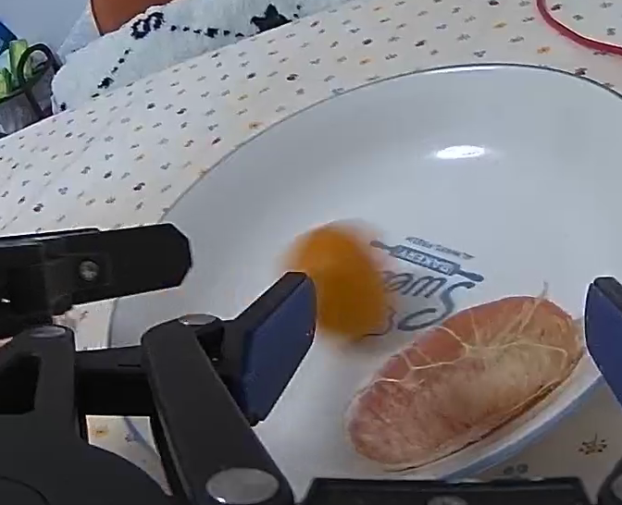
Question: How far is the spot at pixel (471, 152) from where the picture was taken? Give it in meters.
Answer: roughly 0.284m

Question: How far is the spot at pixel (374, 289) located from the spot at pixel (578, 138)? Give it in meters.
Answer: roughly 0.096m

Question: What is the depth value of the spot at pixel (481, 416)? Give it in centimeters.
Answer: roughly 18.5cm

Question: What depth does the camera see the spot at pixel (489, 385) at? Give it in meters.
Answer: roughly 0.189m

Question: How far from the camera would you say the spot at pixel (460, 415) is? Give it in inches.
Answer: roughly 7.4in

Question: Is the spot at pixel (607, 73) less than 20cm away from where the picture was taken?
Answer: no

